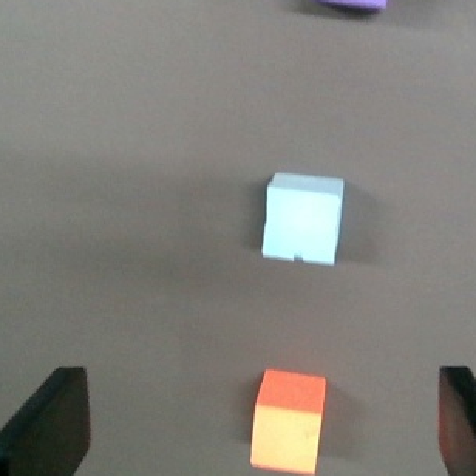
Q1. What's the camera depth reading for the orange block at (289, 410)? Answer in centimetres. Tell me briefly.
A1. Its depth is about 54.0cm.

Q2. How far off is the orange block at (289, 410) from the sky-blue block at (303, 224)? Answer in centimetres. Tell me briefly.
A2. 18.1cm or so.

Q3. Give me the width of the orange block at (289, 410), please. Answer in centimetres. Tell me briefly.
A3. Roughly 6.0cm.

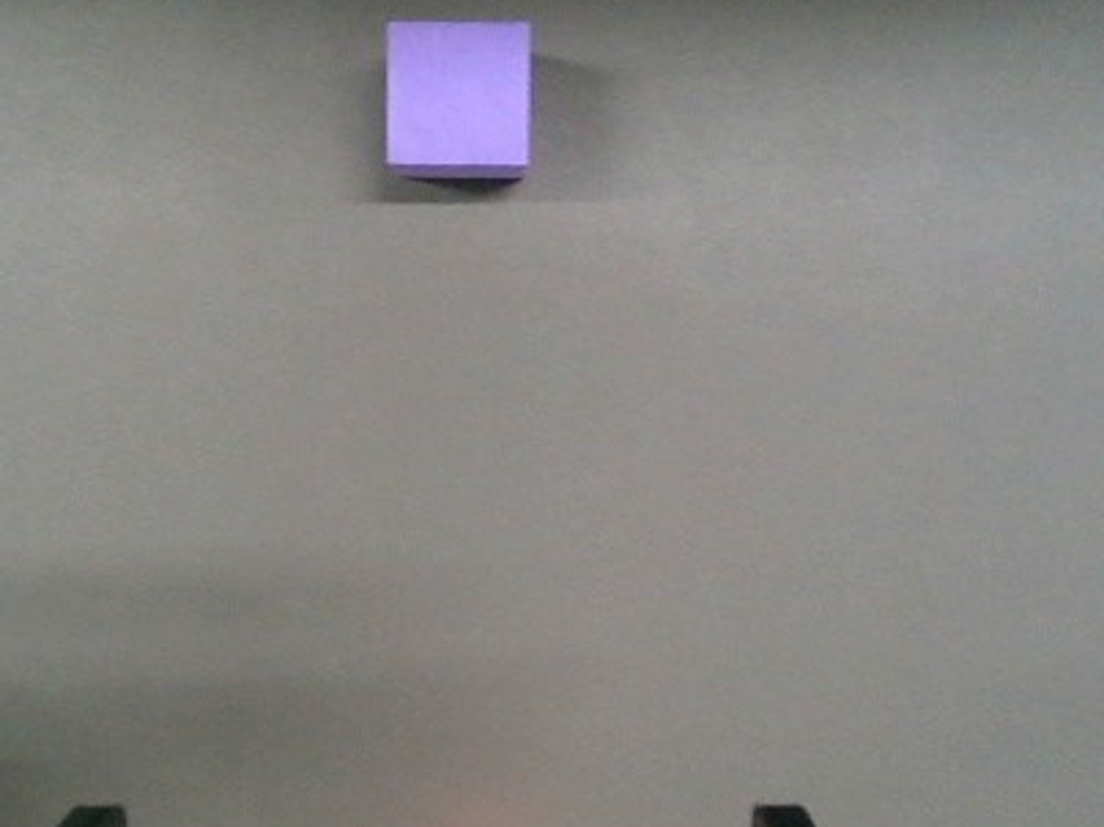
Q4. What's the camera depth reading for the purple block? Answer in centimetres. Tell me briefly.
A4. Its depth is about 45.1cm.

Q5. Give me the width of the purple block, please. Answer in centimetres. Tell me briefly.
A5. Roughly 6.1cm.

